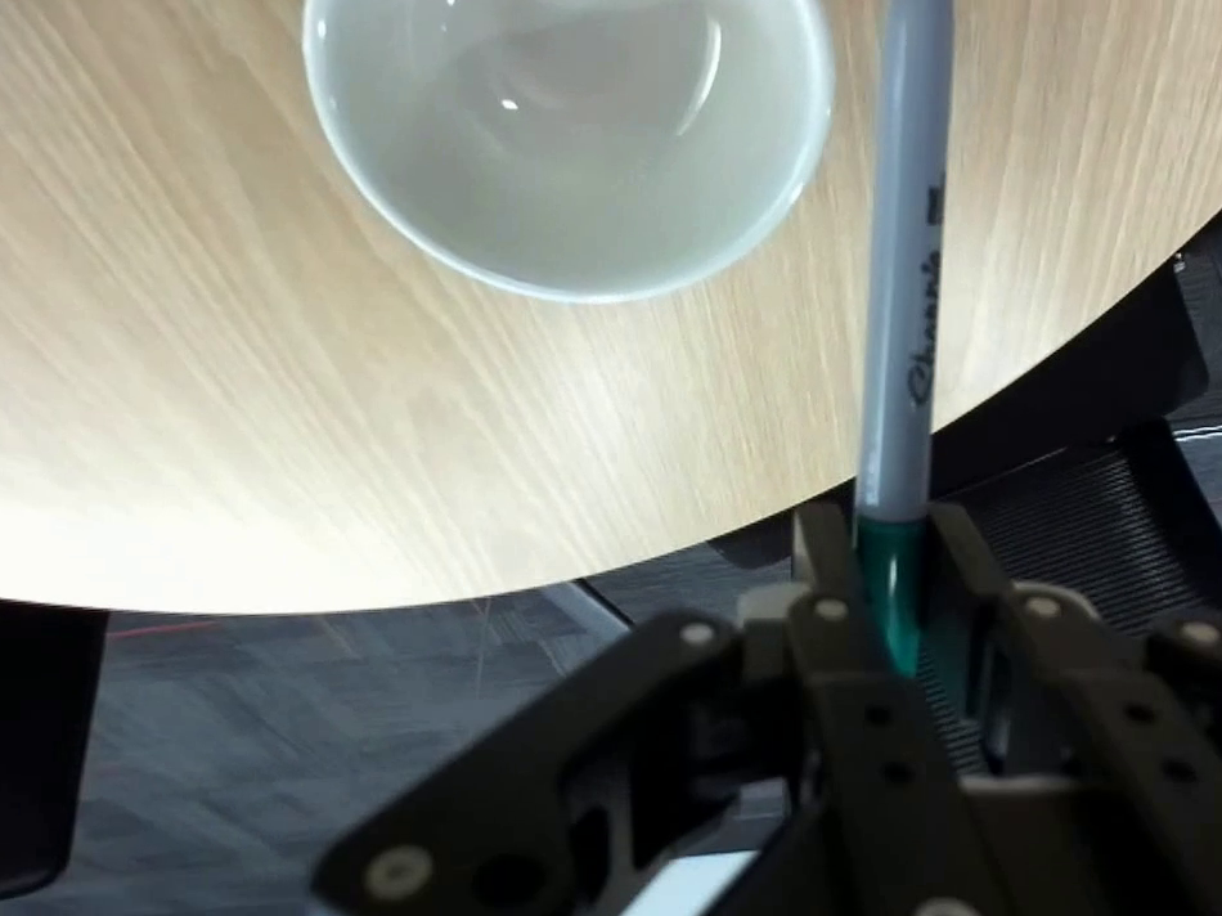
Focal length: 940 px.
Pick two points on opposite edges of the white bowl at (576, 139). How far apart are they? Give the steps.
Real size ~ 12.8 cm
Edge pixels: (335, 151), (820, 151)
Size in pixels = 820 - 335 = 485 px
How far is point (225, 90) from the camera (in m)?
0.298
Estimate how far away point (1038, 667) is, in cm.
11.3
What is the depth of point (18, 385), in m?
0.394
